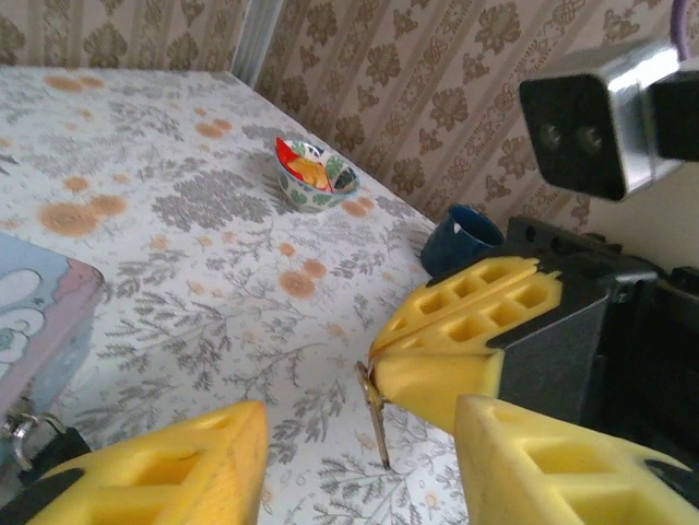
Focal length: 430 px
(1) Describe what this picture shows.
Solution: A table with a floral covering holds a patterned bowl with colourful items in it, a dark blue cup and a cartoon-printed box, with yellow gripper fingers in the foreground and another yellow and black gripper holding a thin metallic object.
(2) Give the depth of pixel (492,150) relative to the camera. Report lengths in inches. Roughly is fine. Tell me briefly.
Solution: Estimated at 27 inches.
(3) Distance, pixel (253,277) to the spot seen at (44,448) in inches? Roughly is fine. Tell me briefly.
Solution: Straight line: 9 inches.
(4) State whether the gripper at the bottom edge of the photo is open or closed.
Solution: It is open.
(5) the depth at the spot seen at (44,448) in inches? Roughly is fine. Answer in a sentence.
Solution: I'd estimate 9 inches.
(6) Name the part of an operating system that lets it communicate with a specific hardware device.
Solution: A device driver.
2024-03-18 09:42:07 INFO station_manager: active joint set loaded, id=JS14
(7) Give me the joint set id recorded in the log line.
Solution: The joint set id is JS14.
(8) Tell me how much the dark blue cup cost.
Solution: I can't tell what the cup cost from a photo.
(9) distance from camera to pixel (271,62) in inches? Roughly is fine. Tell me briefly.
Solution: Close to 33 inches.
